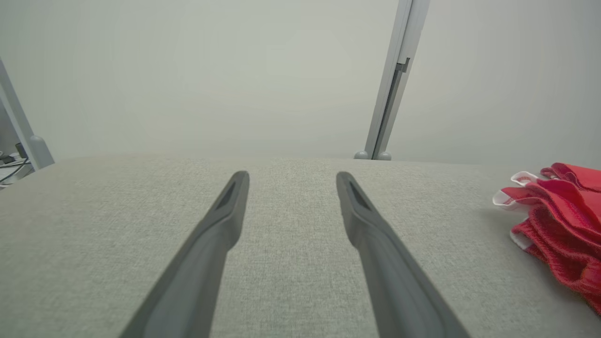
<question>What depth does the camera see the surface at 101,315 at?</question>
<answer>Roughly 149 millimeters</answer>
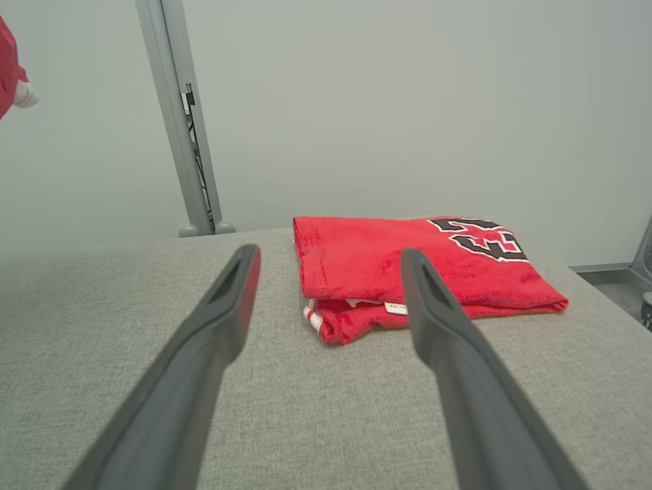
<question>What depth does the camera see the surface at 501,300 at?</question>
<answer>Roughly 279 millimeters</answer>
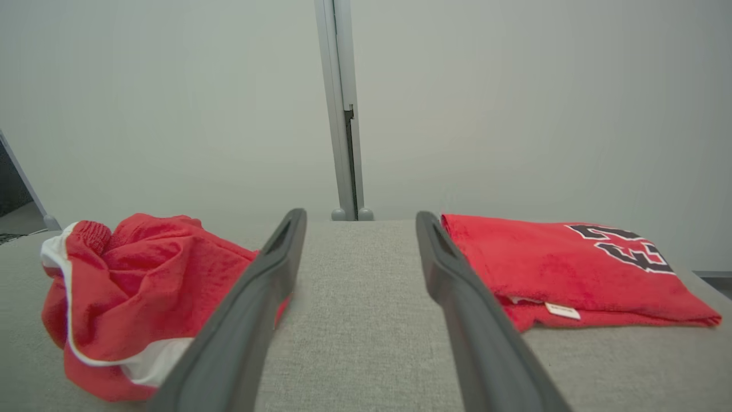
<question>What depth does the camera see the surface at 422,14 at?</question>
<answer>Roughly 538 millimeters</answer>
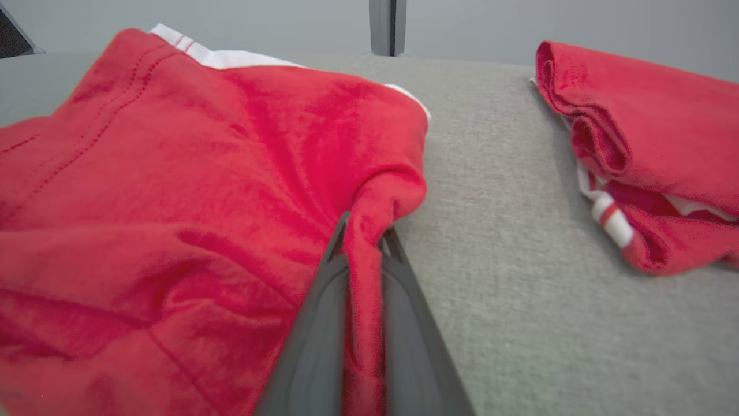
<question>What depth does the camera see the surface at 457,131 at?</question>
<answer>Roughly 172 millimeters</answer>
